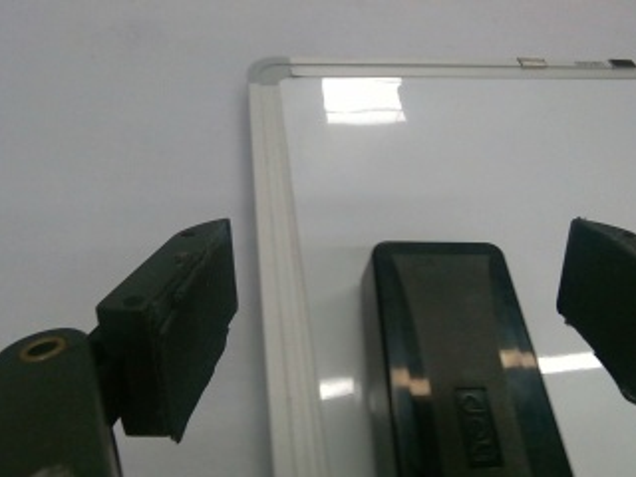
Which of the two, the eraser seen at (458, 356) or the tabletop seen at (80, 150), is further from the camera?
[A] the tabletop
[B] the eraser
A
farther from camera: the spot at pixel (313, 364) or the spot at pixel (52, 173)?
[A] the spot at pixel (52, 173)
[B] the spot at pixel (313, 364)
A
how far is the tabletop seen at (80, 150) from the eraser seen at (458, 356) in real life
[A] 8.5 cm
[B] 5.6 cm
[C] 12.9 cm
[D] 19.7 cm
D
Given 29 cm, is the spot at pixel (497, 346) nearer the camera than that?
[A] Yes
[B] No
A
